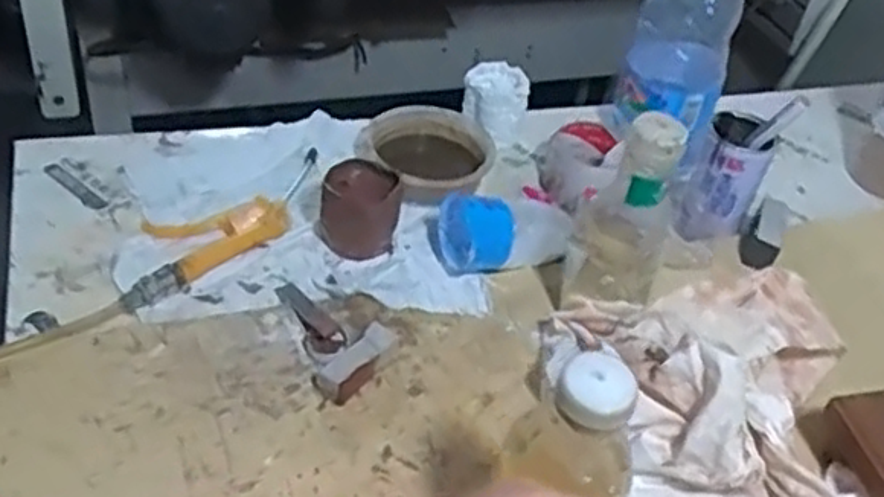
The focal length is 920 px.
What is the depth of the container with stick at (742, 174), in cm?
85.4
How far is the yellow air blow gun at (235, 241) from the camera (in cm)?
81.4
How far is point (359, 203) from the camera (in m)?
0.782
